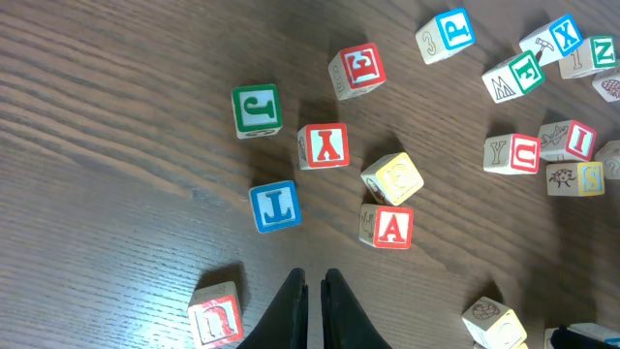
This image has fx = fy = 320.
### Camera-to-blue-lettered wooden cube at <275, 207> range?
I'd estimate 210 millimeters.

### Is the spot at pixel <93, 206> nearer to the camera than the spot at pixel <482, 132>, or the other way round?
The spot at pixel <93, 206>.

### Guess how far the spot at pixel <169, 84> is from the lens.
It's about 225 millimeters away.

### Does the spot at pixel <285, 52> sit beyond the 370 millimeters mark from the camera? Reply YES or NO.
NO

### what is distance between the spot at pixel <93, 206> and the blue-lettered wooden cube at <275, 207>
The distance is about 124 millimeters.

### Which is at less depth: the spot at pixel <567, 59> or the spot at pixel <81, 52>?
That's the spot at pixel <81, 52>.

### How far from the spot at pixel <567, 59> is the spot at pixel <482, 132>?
117 millimeters or so.

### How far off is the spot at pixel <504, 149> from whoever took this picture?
Roughly 265 millimeters.

